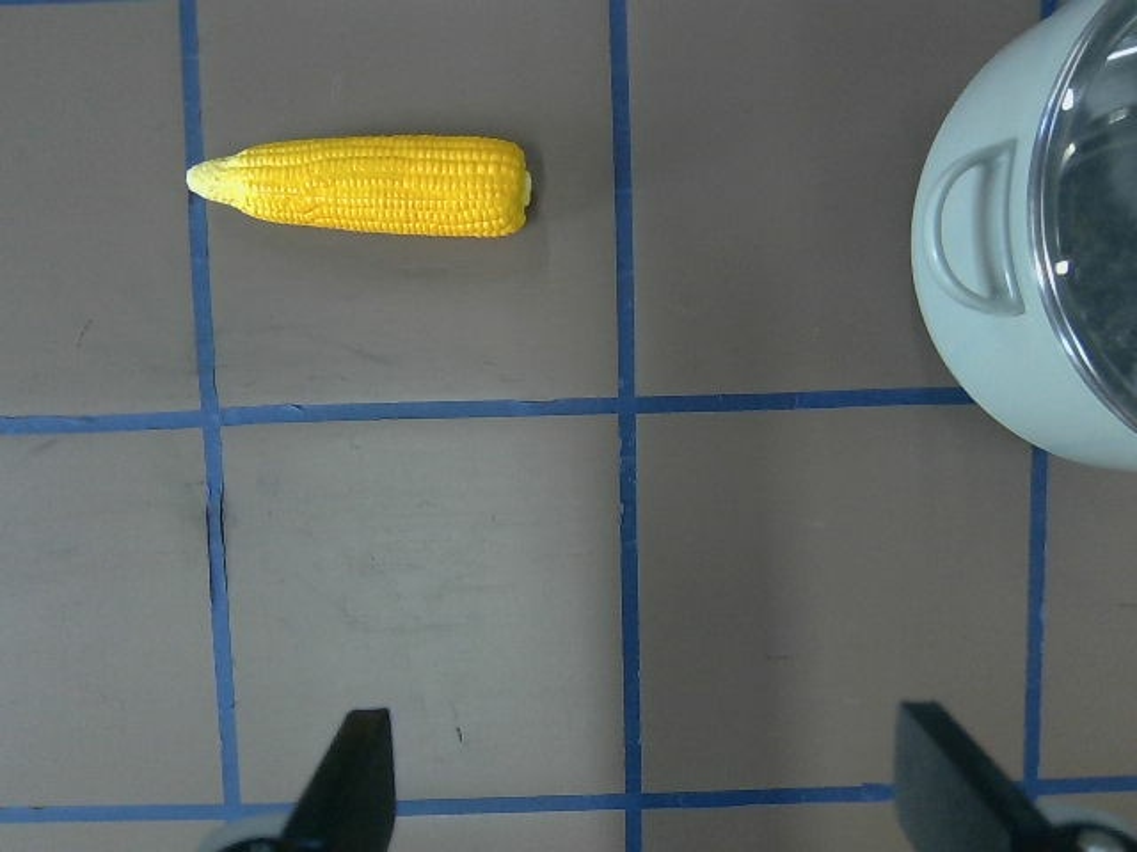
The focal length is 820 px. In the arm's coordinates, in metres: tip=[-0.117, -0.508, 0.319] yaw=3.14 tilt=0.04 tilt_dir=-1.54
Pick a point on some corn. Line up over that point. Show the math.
Corn: pixel (377, 185)
Spot straight below the gripper: (596, 492)
Error right in the image ≈ -0.111 m
Error up in the image ≈ 0.167 m
Image right, in the arm's axes = (cos(yaw), sin(yaw)) = (cos(3.14), sin(3.14)) = (-1.000, 0.002)
Image up, in the arm's axes = (-sin(yaw), cos(yaw)) = (-0.002, -1.000)
Move = error right * image right + error up * image up = -0.111 * (-1.000, 0.002) + 0.167 * (-0.002, -1.000) = (0.111, -0.167) m
New position = tip + move = (-0.117, -0.508) + (0.111, -0.167) = (-0.006, -0.675) m
Distance to move = sqrt(0.111^2 + (-0.167)^2) = 0.201 m
Lined up before moving (within 0.02 m)? 0.201 >= 0.02, so no
